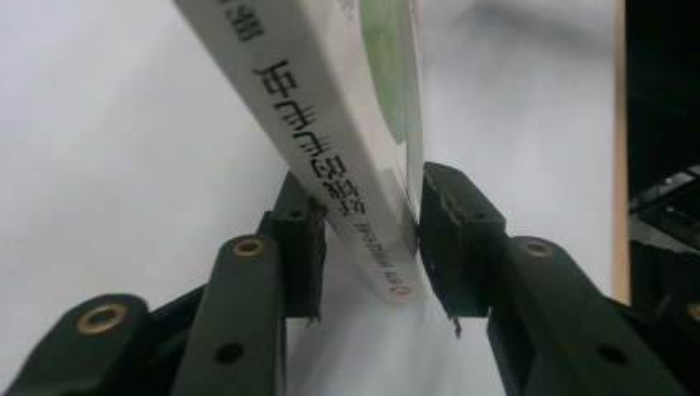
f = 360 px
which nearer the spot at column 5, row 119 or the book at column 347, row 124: the book at column 347, row 124
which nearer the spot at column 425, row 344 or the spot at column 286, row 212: the spot at column 286, row 212
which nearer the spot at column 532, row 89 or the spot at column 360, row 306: the spot at column 360, row 306
